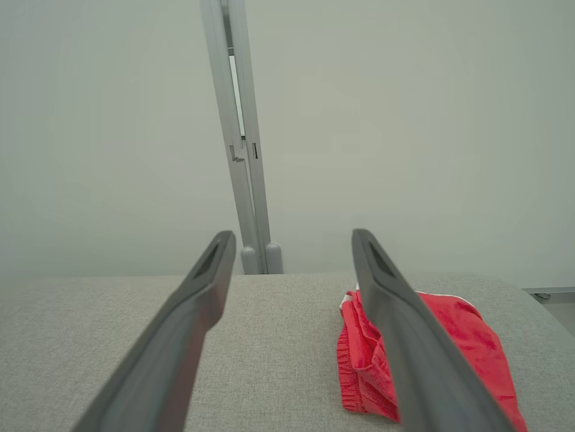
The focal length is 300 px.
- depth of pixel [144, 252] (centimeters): 69
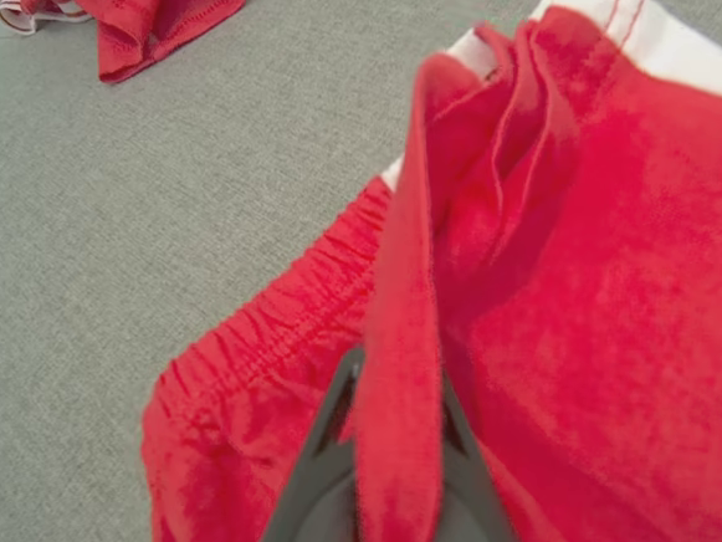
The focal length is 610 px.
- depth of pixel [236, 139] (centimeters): 23
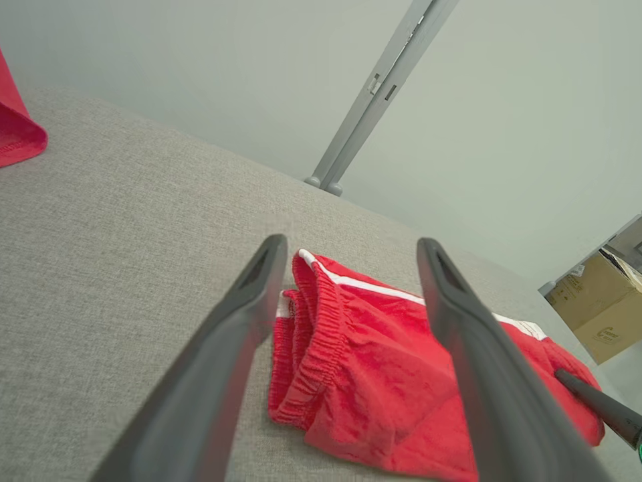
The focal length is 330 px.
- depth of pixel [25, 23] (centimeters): 40
